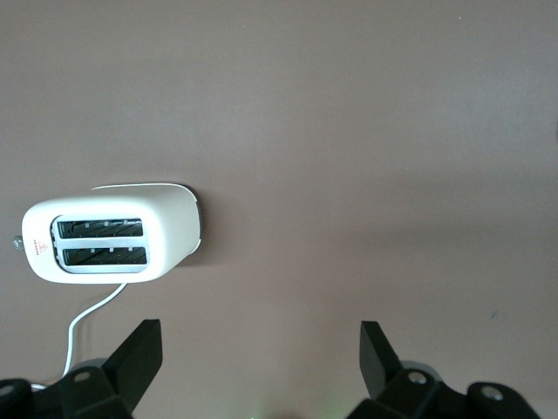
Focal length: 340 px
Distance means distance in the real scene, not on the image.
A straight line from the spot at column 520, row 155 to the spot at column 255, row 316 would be 55cm long.
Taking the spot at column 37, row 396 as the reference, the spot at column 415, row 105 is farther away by 46cm.
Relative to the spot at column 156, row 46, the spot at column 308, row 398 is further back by 11cm.
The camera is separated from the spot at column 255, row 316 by 66cm.
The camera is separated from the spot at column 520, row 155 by 56cm.
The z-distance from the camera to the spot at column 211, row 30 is 56cm.
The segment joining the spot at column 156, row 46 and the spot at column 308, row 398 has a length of 72cm.
